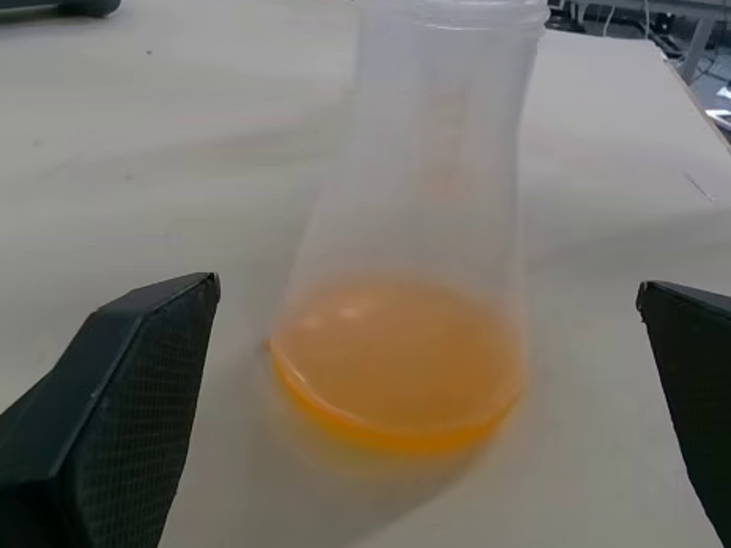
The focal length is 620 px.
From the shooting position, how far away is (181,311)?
86mm

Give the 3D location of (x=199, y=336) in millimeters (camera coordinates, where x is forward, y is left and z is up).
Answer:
(94, 25, -9)

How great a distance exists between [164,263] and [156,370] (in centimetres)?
18.2

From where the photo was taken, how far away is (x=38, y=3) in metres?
0.564

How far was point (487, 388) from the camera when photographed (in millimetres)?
202

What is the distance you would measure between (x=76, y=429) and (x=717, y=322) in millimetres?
77

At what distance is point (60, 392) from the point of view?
0.064 metres

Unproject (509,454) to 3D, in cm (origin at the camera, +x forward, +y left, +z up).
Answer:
(18.2, -4.2, -5.3)

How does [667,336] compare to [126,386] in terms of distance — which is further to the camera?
[667,336]

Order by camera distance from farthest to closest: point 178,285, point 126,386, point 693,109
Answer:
point 693,109, point 178,285, point 126,386

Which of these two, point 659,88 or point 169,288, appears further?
point 659,88

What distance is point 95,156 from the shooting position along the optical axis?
0.330 meters

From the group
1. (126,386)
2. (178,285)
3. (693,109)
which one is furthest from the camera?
(693,109)

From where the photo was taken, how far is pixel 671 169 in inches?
15.56

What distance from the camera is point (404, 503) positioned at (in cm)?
16.5

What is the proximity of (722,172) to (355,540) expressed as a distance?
368 millimetres

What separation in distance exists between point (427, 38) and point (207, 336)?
0.078 m

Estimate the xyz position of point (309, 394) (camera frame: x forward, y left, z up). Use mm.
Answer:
(191, 17, -37)

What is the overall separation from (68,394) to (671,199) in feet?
1.191

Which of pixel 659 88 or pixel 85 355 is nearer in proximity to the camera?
pixel 85 355

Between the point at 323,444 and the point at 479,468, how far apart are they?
0.045 m

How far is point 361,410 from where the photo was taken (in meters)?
0.188

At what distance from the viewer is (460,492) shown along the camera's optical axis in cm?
16.9
